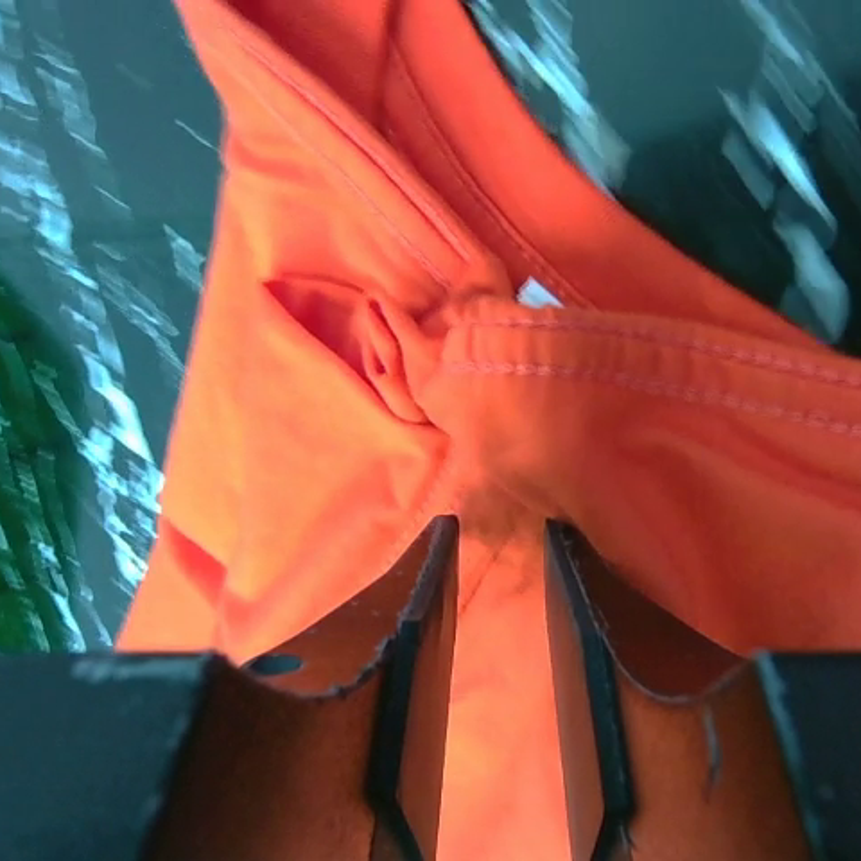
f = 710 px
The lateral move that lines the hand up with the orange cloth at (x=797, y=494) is 4.9 cm to the right.
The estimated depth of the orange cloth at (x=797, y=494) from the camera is 11.4 cm.
